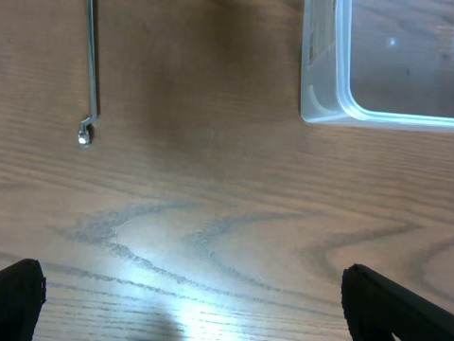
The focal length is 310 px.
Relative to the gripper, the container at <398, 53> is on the right.
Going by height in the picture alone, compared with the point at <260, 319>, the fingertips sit higher.
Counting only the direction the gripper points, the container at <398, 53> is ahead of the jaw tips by 0.236 m.
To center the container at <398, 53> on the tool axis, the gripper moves 0.192 m to the right and 0.045 m up.
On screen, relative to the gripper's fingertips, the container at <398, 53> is higher.
